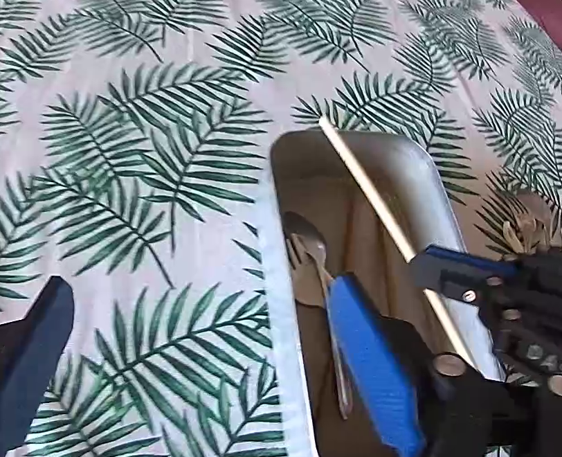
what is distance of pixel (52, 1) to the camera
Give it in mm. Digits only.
364
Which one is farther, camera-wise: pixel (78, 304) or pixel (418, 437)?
pixel (78, 304)
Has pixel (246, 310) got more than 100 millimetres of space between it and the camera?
Yes
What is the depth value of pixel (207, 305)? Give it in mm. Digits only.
256
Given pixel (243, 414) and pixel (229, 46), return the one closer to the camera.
pixel (243, 414)
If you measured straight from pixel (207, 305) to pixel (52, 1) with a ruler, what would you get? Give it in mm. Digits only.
369
